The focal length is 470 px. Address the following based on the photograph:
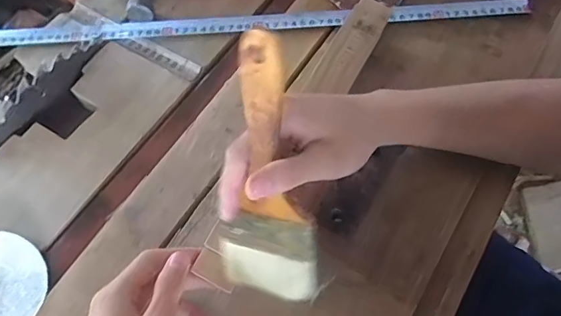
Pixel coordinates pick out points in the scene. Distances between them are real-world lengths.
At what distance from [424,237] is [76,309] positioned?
29.3 centimetres

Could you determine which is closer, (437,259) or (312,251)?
(312,251)

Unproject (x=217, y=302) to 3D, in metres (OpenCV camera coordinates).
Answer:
(-0.050, 0.115, 0.381)

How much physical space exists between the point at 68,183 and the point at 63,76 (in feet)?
0.422

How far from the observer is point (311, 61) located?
1.638 ft

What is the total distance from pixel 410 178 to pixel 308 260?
5.56 inches

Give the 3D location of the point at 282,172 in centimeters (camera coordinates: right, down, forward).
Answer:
(0.1, 1.0, 30.6)

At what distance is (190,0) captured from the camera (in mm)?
549

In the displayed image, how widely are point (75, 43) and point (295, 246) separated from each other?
0.356 meters

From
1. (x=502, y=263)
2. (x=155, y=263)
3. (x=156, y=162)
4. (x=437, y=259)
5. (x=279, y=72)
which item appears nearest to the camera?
(x=279, y=72)

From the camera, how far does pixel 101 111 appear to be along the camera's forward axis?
489mm

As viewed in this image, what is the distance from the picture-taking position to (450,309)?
1.273ft

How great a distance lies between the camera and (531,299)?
525mm

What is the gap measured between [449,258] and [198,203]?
22.7 centimetres

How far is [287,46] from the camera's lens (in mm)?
509

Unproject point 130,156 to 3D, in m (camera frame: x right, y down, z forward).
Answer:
(-0.144, -0.002, 0.464)

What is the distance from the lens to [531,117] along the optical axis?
1.254 ft

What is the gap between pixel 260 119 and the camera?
30.5cm

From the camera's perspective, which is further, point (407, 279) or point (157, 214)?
point (157, 214)

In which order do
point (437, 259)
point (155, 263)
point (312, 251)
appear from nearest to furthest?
1. point (312, 251)
2. point (155, 263)
3. point (437, 259)

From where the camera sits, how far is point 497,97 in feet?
1.254

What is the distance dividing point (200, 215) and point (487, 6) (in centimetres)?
37.6

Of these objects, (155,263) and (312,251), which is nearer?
(312,251)
